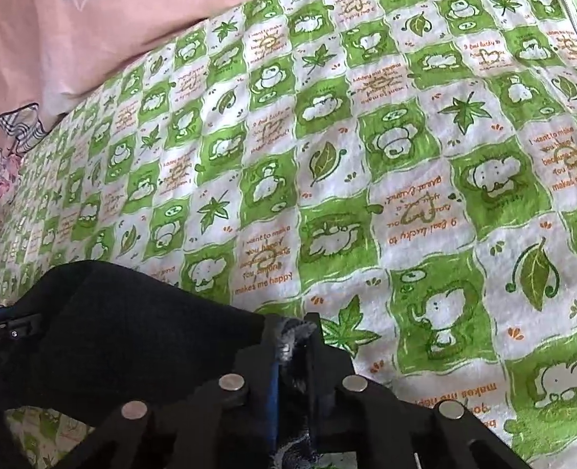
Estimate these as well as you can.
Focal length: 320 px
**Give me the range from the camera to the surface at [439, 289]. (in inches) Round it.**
Measured from the camera, the surface at [439, 289] is 4 inches away.

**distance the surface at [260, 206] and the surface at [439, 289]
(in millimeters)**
The surface at [260, 206] and the surface at [439, 289] sit about 112 millimeters from each other.

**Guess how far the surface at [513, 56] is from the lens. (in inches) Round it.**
From the lens, the surface at [513, 56] is about 6 inches away.

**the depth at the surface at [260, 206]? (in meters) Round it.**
The surface at [260, 206] is at a depth of 0.19 meters.

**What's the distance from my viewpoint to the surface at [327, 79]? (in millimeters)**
The distance from the camera to the surface at [327, 79] is 199 millimeters.

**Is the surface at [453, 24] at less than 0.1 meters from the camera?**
no

